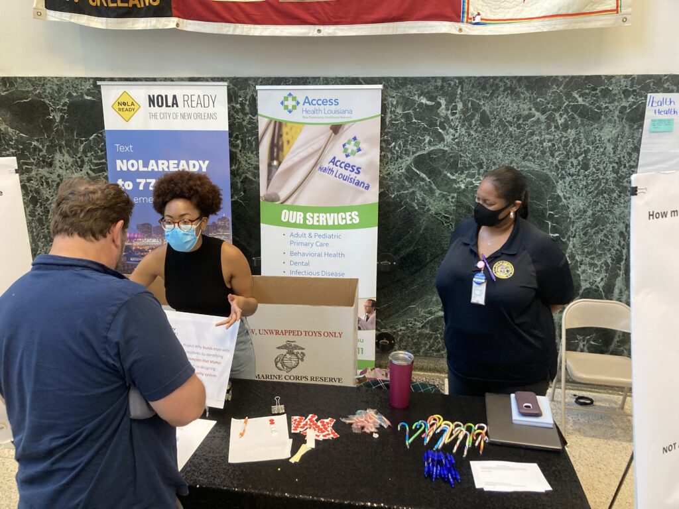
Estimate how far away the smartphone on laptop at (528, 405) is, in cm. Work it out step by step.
Endpoints: (515, 393), (541, 415)
Actual span ≈ 11.6 cm
Span in pixels = √((541 - 515)² + (415 - 393)²) = 34 px
Focal length ≈ 470 px
Depth = focal length · actual span / span in pixels = 470 · 11.6 / 34 = 160.4 cm
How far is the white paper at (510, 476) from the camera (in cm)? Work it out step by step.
Endpoints: (472, 476), (544, 477)
Actual span ≈ 20.1 cm
Span in pixels = √((544 - 472)² + (477 - 476)²) = 72 px
Depth = focal length · actual span / span in pixels = 470 · 20.1 / 72 = 131.2 cm
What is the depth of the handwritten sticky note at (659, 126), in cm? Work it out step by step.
Endpoints: (648, 125), (674, 125)
Actual span ≈ 15.7 cm
Span in pixels = 674 - 648 = 26 px
Depth = focal length · actual span / span in pixels = 470 · 15.7 / 26 = 283.8 cm
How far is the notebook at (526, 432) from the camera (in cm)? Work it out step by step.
Endpoints: (486, 425), (559, 433)
Actual span ≈ 22.9 cm
Span in pixels = √((559 - 486)² + (433 - 425)²) = 73 px
Depth = focal length · actual span / span in pixels = 470 · 22.9 / 73 = 147.4 cm
